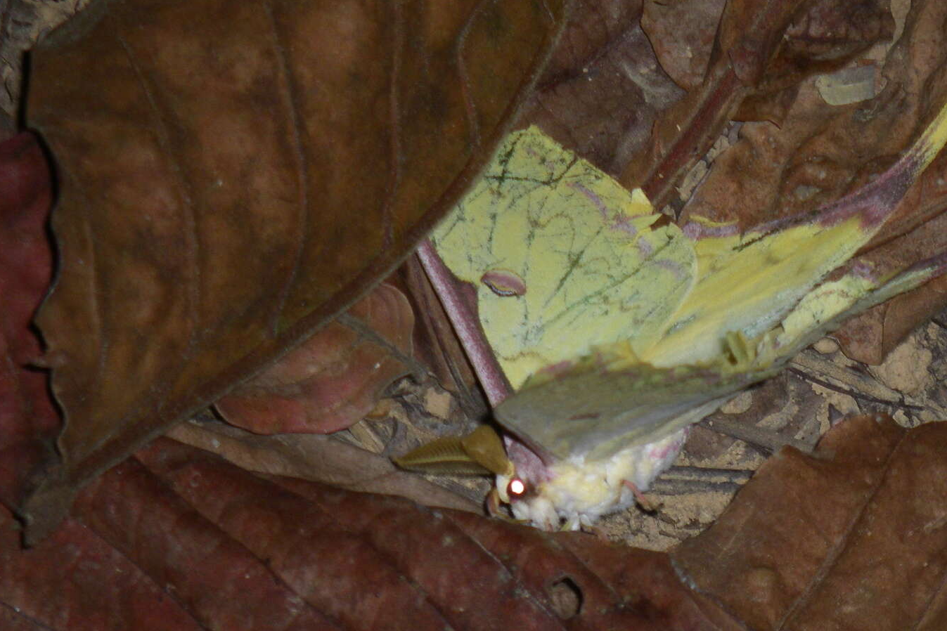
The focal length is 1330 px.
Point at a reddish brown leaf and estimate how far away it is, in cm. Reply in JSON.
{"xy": [10, 315], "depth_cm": 17.3}
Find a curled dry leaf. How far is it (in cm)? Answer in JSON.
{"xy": [320, 462], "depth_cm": 19.4}
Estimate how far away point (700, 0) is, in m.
0.205
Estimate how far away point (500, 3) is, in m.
0.170
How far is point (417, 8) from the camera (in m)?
0.165
